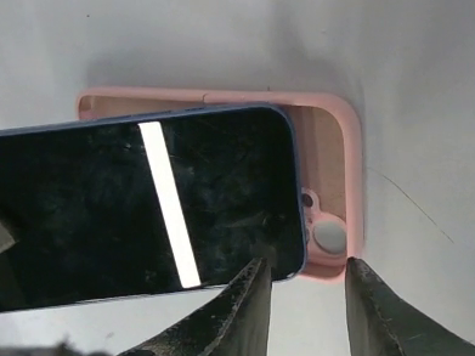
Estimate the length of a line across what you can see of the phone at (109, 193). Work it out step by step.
Real span ≈ 6.9 cm
Edge pixels: (101, 121), (121, 297)
Span in pixels = √((121 − 101)² + (297 − 121)²) = 177 px
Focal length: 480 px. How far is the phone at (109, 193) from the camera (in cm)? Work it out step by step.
Distance = focal length × real span / span in pixels = 480 × 6.9 / 177 = 18.7 cm
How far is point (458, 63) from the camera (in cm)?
14.9
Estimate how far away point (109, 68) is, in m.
0.237
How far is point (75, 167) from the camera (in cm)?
17.5
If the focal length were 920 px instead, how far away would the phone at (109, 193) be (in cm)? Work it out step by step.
Distance = focal length × real span / span in pixels = 920 × 6.9 / 177 = 35.9 cm
